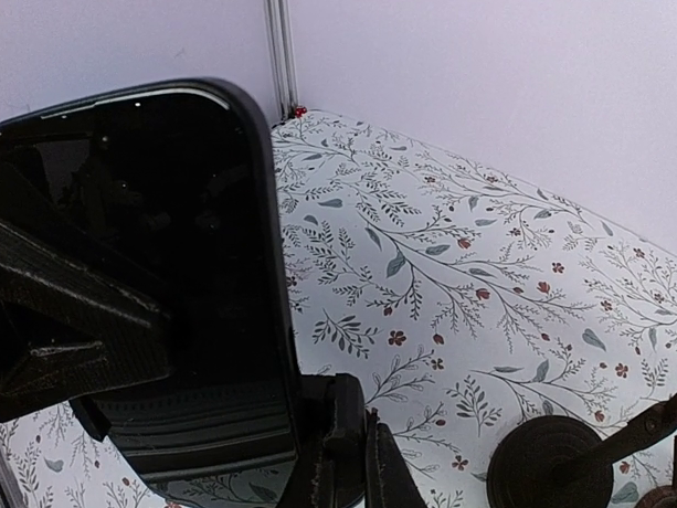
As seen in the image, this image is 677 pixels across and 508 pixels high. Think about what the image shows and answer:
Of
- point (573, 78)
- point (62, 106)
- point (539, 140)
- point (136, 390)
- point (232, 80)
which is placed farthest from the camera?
point (232, 80)

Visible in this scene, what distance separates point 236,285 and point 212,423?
0.044m

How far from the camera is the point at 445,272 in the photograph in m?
0.393

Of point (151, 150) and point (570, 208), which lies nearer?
point (151, 150)

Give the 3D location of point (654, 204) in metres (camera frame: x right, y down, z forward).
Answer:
(0.417, -0.063, 0.372)

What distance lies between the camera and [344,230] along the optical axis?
0.445 metres

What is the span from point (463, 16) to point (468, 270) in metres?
0.331

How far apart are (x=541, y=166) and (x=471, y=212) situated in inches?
5.43

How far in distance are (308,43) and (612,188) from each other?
0.545m

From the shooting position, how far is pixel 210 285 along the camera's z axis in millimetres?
64

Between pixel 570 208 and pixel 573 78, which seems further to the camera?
pixel 570 208

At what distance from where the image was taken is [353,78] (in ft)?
1.929

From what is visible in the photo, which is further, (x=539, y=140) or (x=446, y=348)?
(x=539, y=140)

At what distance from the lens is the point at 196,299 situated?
0.065 meters

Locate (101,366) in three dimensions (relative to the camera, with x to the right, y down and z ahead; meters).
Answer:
(-0.050, 0.024, 0.067)

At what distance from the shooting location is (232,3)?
0.513 meters

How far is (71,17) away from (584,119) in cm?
67.5

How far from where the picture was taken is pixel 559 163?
1.462ft

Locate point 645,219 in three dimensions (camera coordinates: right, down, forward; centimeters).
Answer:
(41.8, -4.5, 39.2)

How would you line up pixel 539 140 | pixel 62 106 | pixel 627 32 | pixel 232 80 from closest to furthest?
pixel 62 106 < pixel 627 32 < pixel 539 140 < pixel 232 80

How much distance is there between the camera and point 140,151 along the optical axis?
0.052 metres

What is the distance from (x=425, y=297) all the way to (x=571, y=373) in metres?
0.167

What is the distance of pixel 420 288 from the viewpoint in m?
0.379
